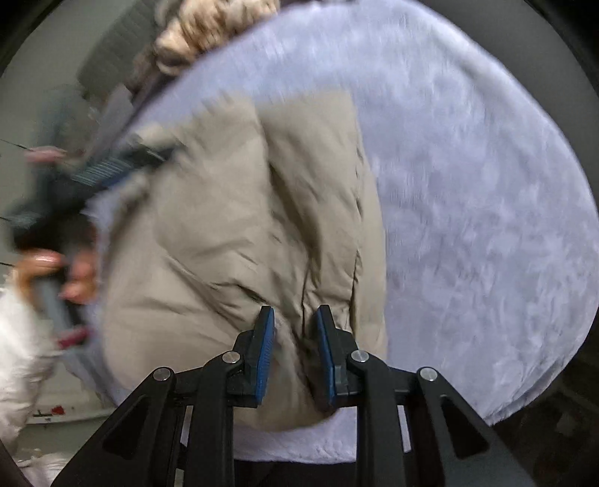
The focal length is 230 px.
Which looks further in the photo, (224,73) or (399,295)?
(224,73)

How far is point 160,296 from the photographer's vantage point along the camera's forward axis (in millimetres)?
136

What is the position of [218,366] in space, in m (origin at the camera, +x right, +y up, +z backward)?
(-0.026, -0.040, -0.070)

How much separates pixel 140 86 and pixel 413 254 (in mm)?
830

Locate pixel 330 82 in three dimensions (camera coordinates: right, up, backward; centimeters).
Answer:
(4.3, 19.5, -20.6)

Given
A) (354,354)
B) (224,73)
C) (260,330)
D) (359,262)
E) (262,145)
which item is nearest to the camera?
(354,354)

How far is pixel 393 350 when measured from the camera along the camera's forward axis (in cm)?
13.0

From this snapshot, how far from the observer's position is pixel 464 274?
0.399 feet

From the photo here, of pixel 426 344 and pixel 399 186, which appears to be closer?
pixel 426 344

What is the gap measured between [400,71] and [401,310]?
0.237 metres

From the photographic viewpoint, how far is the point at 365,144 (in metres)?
0.172

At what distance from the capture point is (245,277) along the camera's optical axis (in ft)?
0.418

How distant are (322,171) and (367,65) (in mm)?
189

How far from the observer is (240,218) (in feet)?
0.448

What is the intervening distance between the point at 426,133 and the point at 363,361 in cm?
17.9

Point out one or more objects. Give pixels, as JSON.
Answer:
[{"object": "white sleeve", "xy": [19, 337]}]

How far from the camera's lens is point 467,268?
0.121 m

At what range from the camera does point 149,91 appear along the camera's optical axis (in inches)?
18.91
